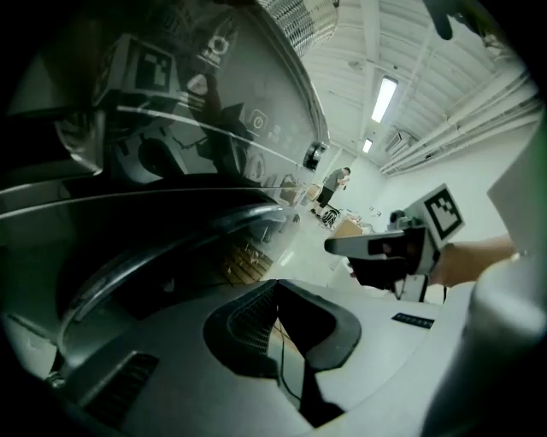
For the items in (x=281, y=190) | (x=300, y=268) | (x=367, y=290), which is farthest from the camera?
(x=300, y=268)

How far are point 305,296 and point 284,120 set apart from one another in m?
0.146

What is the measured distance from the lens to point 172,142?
0.050 m

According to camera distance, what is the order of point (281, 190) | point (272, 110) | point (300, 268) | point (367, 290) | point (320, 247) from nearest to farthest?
point (272, 110)
point (281, 190)
point (367, 290)
point (300, 268)
point (320, 247)

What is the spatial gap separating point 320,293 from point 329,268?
196.3cm

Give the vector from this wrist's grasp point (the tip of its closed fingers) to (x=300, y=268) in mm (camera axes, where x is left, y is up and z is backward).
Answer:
(-307, -585, -1394)

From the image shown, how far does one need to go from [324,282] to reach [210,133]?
178.0 centimetres

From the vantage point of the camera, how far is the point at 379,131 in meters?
2.191

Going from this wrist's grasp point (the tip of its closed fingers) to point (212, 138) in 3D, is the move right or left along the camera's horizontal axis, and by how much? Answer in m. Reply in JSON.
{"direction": "left", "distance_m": 0.046}

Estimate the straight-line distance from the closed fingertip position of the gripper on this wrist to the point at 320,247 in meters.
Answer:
2.221

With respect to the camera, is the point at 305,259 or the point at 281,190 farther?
the point at 305,259

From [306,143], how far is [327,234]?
2.876 m

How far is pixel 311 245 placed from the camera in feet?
6.777

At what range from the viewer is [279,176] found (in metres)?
0.165

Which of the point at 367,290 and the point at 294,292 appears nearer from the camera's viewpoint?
the point at 294,292

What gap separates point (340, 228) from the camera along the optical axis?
2.279m

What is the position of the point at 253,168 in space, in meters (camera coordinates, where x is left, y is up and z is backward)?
(0.020, 0.045, -0.114)

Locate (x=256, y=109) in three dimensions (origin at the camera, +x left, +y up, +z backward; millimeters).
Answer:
(13, 77, -77)

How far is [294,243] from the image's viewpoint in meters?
1.892

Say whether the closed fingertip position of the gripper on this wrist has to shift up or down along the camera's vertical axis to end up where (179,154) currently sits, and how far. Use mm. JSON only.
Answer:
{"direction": "up", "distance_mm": 87}

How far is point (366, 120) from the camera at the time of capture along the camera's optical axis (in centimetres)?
209.3

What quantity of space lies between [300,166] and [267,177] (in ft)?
0.299

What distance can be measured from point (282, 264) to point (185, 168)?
1.490 m

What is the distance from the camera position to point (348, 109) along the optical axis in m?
2.268

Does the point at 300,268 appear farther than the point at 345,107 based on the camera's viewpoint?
No

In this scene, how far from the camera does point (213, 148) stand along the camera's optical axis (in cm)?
7.1

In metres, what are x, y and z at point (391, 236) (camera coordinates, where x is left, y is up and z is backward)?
(-0.134, -0.023, -0.117)
